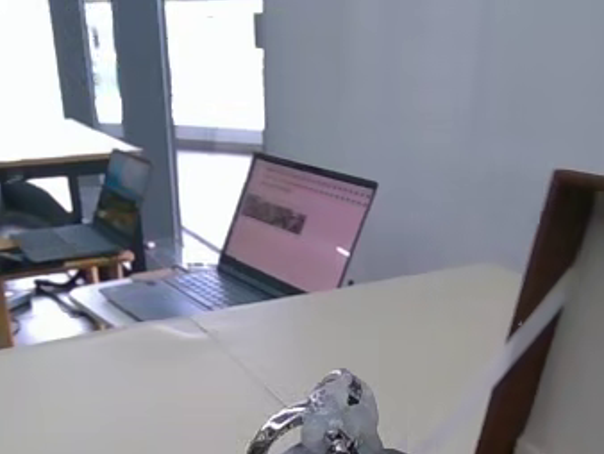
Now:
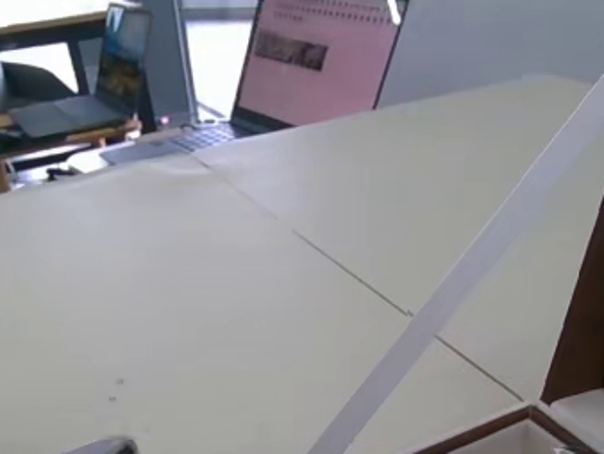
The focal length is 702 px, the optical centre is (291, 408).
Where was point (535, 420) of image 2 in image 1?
out of view
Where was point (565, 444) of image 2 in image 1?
out of view
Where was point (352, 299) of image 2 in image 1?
out of view
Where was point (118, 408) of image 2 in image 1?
out of view
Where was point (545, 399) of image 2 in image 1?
out of view
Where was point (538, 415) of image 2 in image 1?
out of view
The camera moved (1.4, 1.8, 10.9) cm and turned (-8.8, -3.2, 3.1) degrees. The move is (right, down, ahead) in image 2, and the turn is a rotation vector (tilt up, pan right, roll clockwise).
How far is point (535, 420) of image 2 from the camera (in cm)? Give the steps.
In image 1: out of view, so can't triangulate
Estimated depth ≈ 18.8 cm
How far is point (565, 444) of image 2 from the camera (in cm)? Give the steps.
In image 1: out of view, so can't triangulate
Estimated depth ≈ 18.0 cm
